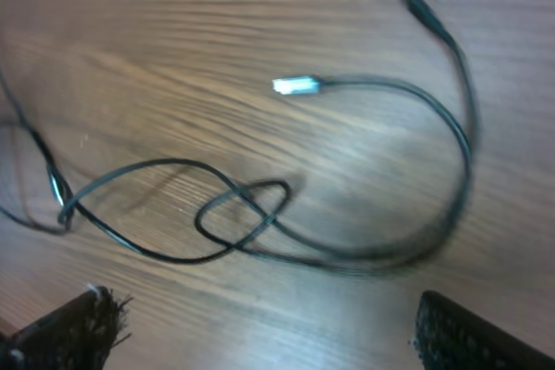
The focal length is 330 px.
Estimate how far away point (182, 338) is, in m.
0.316
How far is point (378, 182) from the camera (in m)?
0.236
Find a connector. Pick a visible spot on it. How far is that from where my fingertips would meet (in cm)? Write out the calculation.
Where the fingertips would meet: at (270, 305), depth ≈ 9.5 cm
Connector: at (300, 85), depth ≈ 24.6 cm
Forward = object depth − fingertip depth = 24.6 − 9.5 = 15.1 cm
Right of the fingertips ≈ 2.2 cm
Down from the fingertips ≈ -10.7 cm
Straight-line distance = √(forward² + right² + down²) = √(15.1² + 2.2² + (-10.7)²) = 18.6 cm
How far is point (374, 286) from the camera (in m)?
0.244
